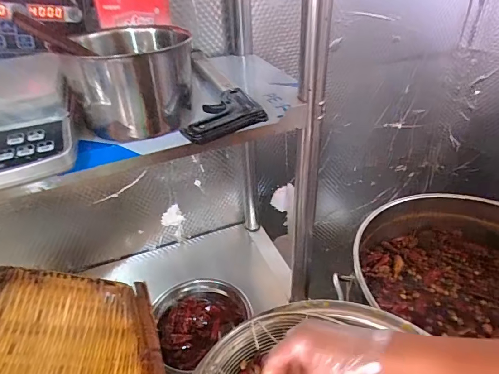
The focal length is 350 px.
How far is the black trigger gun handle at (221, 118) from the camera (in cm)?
43.8
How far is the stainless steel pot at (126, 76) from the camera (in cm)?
44.4
